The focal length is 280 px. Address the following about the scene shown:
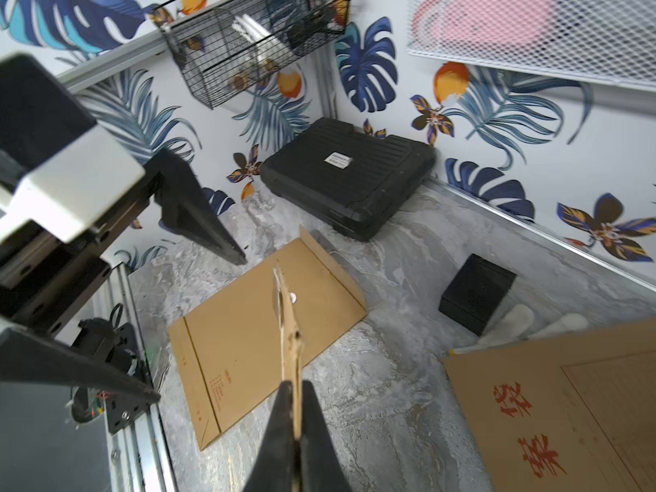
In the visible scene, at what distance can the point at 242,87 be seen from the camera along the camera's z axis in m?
0.54

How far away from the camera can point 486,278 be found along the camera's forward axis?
47.8cm

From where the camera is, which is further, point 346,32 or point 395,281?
point 346,32

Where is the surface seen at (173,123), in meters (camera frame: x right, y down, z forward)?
(-0.372, -0.274, 0.618)

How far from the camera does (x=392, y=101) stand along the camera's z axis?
0.70 meters

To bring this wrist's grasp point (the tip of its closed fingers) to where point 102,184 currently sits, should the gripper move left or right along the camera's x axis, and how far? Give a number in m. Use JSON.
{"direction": "left", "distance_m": 0.079}

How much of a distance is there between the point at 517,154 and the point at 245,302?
1.943 feet

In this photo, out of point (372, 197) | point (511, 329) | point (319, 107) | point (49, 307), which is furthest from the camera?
point (319, 107)

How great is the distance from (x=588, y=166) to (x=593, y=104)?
9.2cm

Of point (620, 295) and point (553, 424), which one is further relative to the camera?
point (620, 295)

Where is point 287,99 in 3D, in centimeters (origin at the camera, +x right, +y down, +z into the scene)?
(-12.1, -39.8, 78.1)

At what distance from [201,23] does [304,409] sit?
0.71 m

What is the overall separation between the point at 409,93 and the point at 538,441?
0.62 m

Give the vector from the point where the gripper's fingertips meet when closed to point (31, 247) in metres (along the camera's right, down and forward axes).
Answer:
(-0.139, -0.048, 0.027)

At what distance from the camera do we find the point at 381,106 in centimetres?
74.7

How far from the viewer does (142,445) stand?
427mm

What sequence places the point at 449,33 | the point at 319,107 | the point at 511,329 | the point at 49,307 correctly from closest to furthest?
the point at 49,307 < the point at 449,33 < the point at 511,329 < the point at 319,107

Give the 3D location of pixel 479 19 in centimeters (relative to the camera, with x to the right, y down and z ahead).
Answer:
(18.1, -25.4, 34.9)

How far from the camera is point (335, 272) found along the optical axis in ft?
1.85

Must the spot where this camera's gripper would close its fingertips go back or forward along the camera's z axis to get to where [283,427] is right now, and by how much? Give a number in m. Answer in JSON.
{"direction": "back", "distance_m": 0.024}

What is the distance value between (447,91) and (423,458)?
1.967 feet

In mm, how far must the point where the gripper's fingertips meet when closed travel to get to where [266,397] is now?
410

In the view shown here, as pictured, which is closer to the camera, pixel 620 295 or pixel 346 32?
pixel 620 295

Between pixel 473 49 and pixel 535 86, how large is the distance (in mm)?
176

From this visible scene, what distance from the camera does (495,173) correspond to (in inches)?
23.92

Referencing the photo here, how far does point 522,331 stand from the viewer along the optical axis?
0.46 m

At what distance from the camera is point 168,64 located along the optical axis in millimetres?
554
